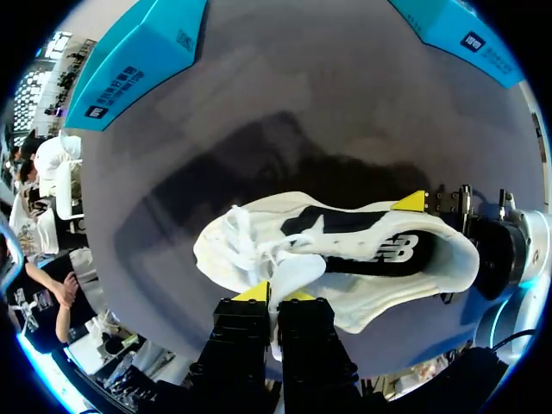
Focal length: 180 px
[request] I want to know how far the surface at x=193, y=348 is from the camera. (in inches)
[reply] Depth: 12.0 in.
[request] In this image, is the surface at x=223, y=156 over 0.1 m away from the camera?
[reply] yes
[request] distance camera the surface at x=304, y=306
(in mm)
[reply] Somewhere near 84 mm.
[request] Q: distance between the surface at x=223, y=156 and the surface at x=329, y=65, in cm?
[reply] I get 19.0 cm.
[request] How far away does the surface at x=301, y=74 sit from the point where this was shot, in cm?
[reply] Around 18.7 cm.
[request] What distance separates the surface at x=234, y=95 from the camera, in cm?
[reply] I'd estimate 21.0 cm.
